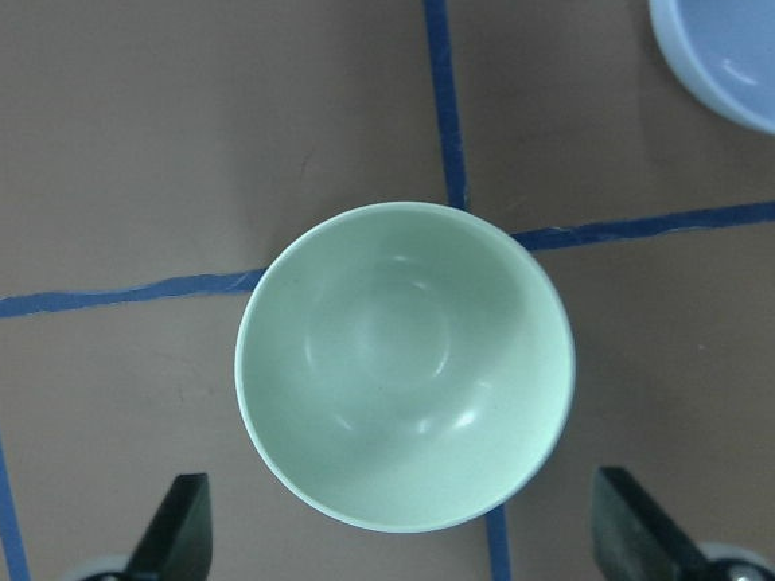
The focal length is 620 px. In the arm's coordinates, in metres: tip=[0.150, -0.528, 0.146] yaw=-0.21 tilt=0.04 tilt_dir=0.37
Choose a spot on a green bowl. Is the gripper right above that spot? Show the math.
Green bowl: at (405, 351)
Going straight down, the gripper lands at: (367, 357)
Offset right in the image ≈ 0.018 m
Offset up in the image ≈ 0.002 m
Image right, in the arm's axes = (cos(yaw), sin(yaw)) = (cos(-0.21), sin(-0.21)) = (0.978, -0.208)
Image up, in the arm's axes = (-sin(yaw), cos(yaw)) = (0.208, 0.978)
Move = offset right * image right + offset up * image up = 0.018 * (0.978, -0.208) + 0.002 * (0.208, 0.978) = (0.018, -0.002) m
New position = tip + move = (0.150, -0.528) + (0.018, -0.002) = (0.168, -0.530) m
Distance to move = sqrt(0.018^2 + (-0.002)^2) = 0.018 m
Lined up (within 0.02 m)? 0.018 < 0.02, so yes
